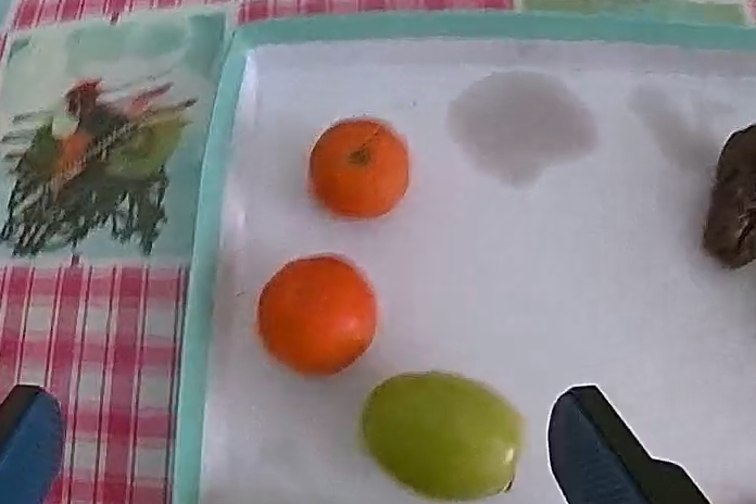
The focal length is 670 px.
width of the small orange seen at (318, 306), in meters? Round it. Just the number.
0.04
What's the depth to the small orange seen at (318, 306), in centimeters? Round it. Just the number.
20
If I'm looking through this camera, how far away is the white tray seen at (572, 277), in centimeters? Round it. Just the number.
22
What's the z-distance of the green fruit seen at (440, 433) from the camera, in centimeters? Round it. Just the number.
18
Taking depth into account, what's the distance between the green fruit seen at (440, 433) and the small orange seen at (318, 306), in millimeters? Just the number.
54
